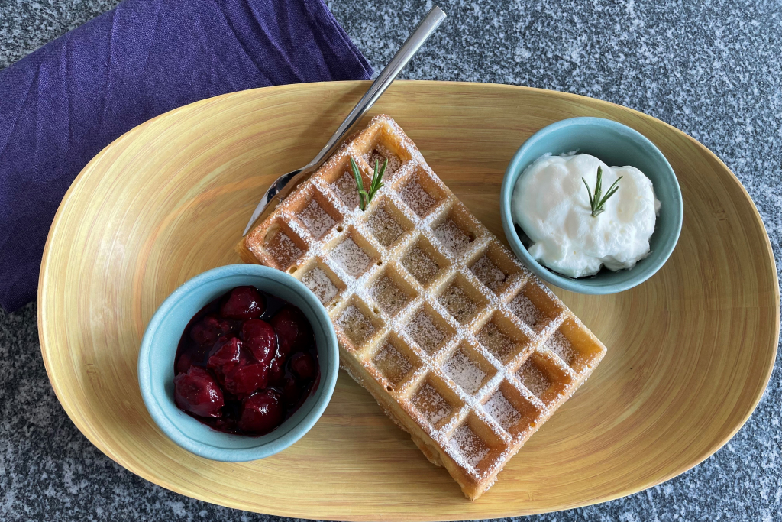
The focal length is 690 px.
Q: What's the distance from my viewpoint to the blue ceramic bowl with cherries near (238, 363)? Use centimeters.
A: 31.8 centimeters
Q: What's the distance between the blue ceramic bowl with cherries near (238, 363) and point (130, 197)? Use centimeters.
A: 13.2 centimeters
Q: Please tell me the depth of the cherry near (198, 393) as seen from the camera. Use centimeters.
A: 31.7 centimeters
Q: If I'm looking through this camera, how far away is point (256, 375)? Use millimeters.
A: 319 millimeters
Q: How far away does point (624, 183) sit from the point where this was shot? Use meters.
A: 0.359 meters
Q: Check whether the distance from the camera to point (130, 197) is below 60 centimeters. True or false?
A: True
